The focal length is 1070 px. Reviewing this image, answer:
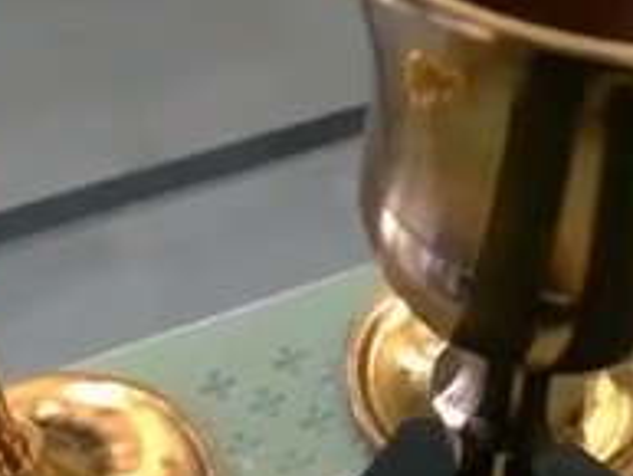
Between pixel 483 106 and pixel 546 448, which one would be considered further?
pixel 546 448

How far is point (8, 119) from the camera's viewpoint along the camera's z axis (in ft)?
6.03

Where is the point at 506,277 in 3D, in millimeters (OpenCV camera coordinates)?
(14, 3, 78)

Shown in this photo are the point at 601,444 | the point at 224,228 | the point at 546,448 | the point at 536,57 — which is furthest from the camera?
the point at 224,228

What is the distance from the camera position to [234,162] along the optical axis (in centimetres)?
173.0

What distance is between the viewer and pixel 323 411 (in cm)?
21.6

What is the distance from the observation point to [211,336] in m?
0.23

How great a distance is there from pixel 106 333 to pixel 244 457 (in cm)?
133.6

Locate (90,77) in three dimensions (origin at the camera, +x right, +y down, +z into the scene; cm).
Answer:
(-39.2, -27.9, 189.8)

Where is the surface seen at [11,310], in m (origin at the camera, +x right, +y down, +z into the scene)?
(-0.436, 0.105, 1.556)

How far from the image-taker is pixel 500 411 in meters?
0.09

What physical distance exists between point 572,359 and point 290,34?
74.77 inches

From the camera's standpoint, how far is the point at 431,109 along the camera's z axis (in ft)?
0.24

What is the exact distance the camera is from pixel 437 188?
7.7cm

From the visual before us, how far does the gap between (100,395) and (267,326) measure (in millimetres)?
40

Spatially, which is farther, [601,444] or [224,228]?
[224,228]

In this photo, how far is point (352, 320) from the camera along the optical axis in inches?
9.05

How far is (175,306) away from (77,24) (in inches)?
28.27

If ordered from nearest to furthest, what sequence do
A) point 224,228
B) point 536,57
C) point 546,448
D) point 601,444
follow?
1. point 536,57
2. point 546,448
3. point 601,444
4. point 224,228

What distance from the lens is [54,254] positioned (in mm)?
1626

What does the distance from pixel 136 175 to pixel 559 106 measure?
1692 mm
